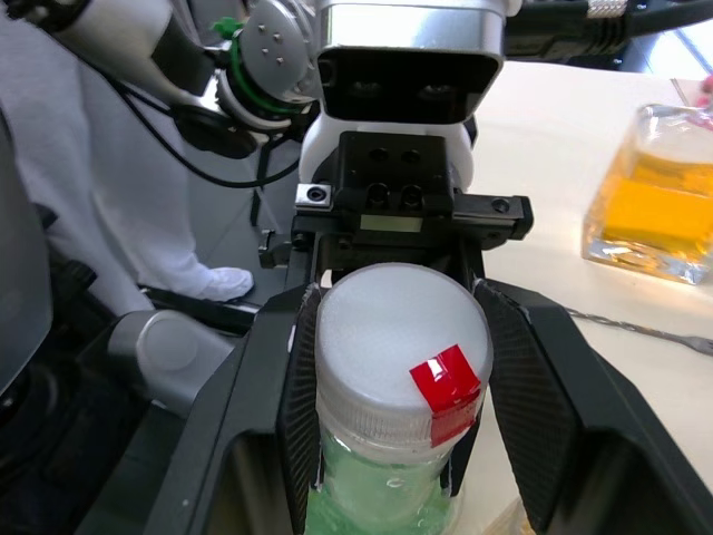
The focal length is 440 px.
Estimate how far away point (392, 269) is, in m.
0.10
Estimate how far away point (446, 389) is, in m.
0.08
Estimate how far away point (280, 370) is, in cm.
6.7
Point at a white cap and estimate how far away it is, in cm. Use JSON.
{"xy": [390, 317], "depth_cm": 8.9}
